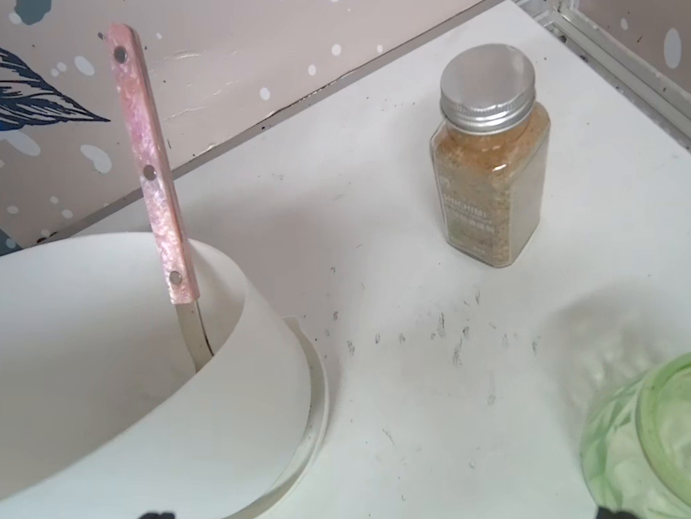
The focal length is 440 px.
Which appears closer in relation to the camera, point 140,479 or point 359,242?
point 140,479

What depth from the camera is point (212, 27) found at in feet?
1.34

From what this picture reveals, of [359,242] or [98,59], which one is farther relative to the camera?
[98,59]

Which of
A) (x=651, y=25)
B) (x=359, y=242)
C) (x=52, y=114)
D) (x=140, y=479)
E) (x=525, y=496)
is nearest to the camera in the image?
(x=140, y=479)

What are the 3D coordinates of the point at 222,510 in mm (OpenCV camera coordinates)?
(-56, 109, 207)

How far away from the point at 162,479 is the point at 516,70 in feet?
0.68

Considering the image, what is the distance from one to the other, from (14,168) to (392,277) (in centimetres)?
36.2

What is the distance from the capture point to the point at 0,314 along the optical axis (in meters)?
0.19

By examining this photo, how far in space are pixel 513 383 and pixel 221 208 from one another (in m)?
0.27

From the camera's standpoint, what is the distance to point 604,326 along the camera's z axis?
241 mm

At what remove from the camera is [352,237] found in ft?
1.07

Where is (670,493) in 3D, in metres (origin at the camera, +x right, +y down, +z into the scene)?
(0.112, 0.075, 0.139)

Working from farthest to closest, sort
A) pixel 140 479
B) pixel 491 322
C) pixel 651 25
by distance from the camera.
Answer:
1. pixel 651 25
2. pixel 491 322
3. pixel 140 479

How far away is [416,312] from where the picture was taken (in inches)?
11.09

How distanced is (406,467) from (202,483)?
0.373 feet

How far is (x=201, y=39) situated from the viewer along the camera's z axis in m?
0.41

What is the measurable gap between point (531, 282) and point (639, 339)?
0.215 feet

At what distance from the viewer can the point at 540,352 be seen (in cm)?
24.5

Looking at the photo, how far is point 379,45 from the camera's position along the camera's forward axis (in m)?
0.46

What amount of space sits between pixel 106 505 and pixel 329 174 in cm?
26.9

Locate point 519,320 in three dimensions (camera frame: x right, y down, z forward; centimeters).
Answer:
(10.7, 3.4, 25.8)

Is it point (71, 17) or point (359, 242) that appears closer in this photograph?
point (359, 242)

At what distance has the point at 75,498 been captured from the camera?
0.13m
